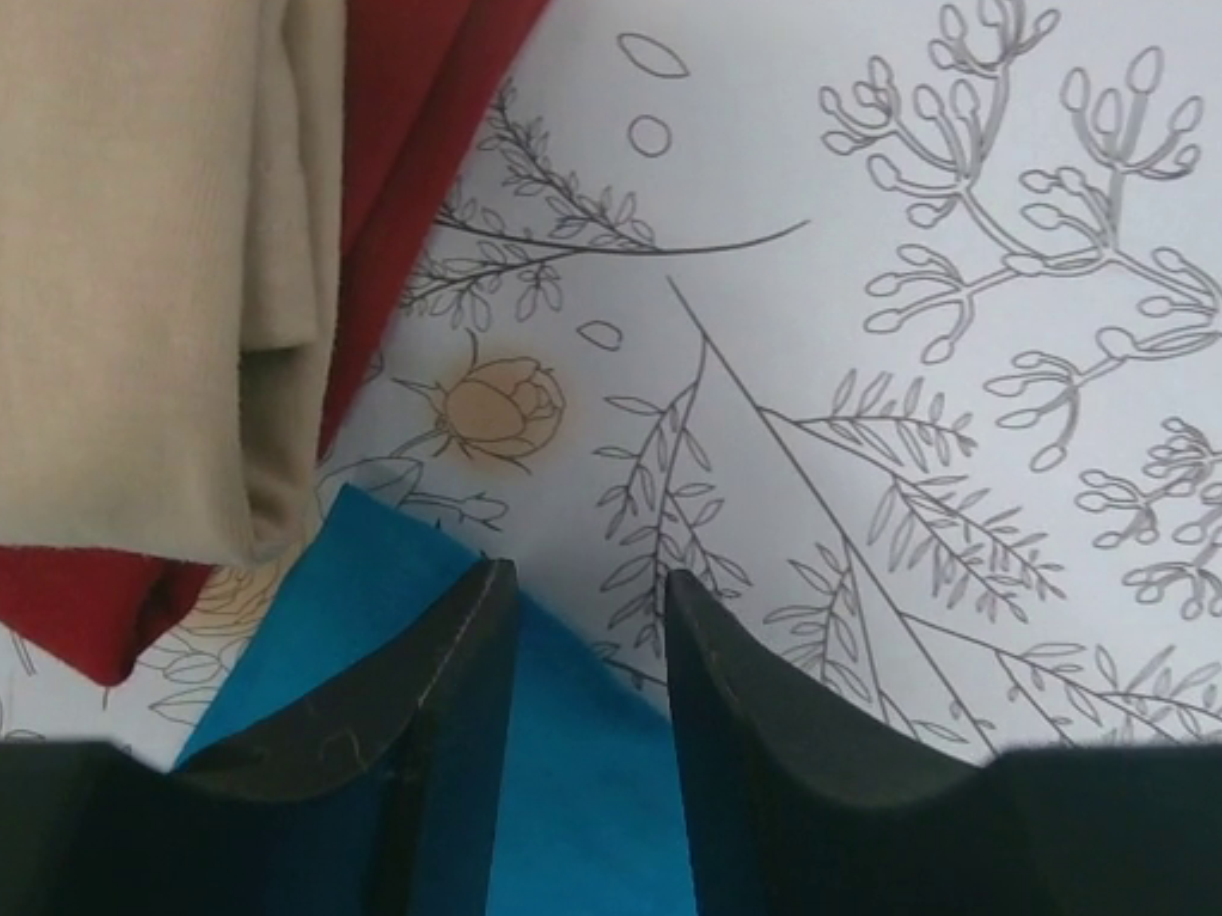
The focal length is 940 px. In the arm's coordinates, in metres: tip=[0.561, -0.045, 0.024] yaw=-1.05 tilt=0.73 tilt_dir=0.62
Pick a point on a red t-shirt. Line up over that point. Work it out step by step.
Red t-shirt: at (445, 37)
Where the gripper would land: (585, 580)
Error right in the picture ≈ -0.017 m
Error up in the picture ≈ 0.079 m
Picture right, in the arm's axes = (cos(yaw), sin(yaw)) = (cos(-1.05), sin(-1.05)) = (0.498, -0.867)
Picture up, in the arm's axes = (-sin(yaw), cos(yaw)) = (0.867, 0.498)
Move = error right * picture right + error up * picture up = -0.017 * (0.498, -0.867) + 0.079 * (0.867, 0.498) = (0.060, 0.054) m
Goal = tip + move = (0.561, -0.045) + (0.060, 0.054) = (0.621, 0.009) m
Length of the move = sqrt(0.060^2 + 0.054^2) = 0.081 m
Lined up already (within 0.02 m)? 0.081 >= 0.02, so no
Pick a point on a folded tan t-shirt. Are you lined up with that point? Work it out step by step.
Folded tan t-shirt: at (58, 206)
Where the gripper would land: (585, 580)
Error right in the picture ≈ -0.052 m
Error up in the picture ≈ 0.054 m
Picture right, in the arm's axes = (cos(yaw), sin(yaw)) = (cos(-1.05), sin(-1.05)) = (0.498, -0.867)
Picture up, in the arm's axes = (-sin(yaw), cos(yaw)) = (0.867, 0.498)
Move = error right * picture right + error up * picture up = -0.052 * (0.498, -0.867) + 0.054 * (0.867, 0.498) = (0.021, 0.072) m
Goal = tip + move = (0.561, -0.045) + (0.021, 0.072) = (0.582, 0.027) m
Length of the move = sqrt(0.021^2 + 0.072^2) = 0.075 m
Lined up (within 0.02 m)? 0.075 >= 0.02, so no
